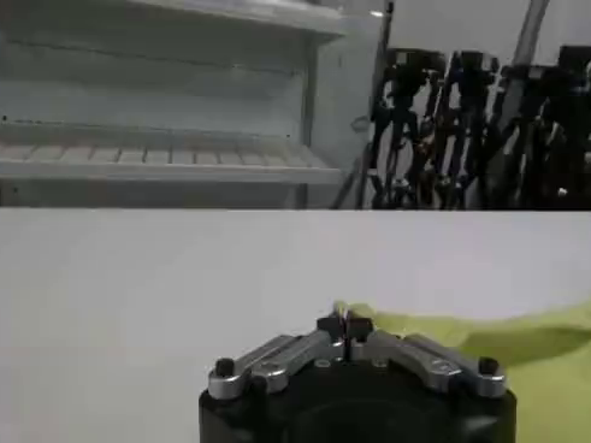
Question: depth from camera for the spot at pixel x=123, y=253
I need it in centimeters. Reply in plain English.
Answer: In camera coordinates, the spot at pixel x=123, y=253 has a depth of 40.4 cm.

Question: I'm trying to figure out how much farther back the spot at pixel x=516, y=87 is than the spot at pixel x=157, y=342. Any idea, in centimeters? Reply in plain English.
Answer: Taking the spot at pixel x=157, y=342 as the reference, the spot at pixel x=516, y=87 is farther away by 110.2 cm.

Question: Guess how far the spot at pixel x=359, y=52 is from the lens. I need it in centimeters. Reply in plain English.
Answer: In camera coordinates, the spot at pixel x=359, y=52 has a depth of 93.5 cm.

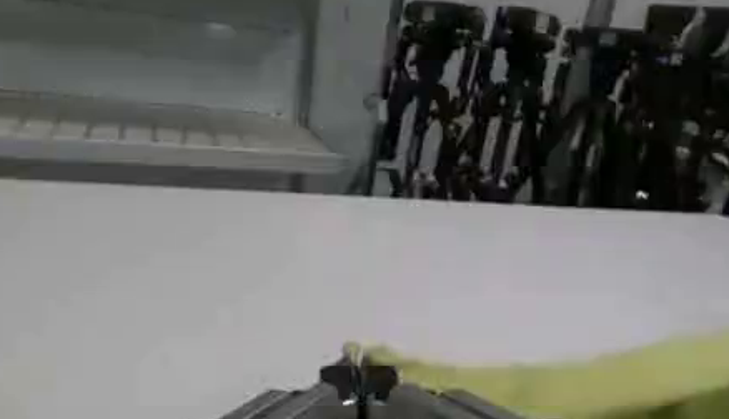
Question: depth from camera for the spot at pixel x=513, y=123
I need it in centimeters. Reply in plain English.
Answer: In camera coordinates, the spot at pixel x=513, y=123 has a depth of 144.2 cm.

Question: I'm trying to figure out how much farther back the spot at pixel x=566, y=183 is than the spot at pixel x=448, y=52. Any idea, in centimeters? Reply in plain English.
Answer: Taking the spot at pixel x=448, y=52 as the reference, the spot at pixel x=566, y=183 is farther away by 37.4 cm.

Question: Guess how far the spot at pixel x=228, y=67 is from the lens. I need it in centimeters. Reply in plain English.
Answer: In camera coordinates, the spot at pixel x=228, y=67 has a depth of 132.1 cm.

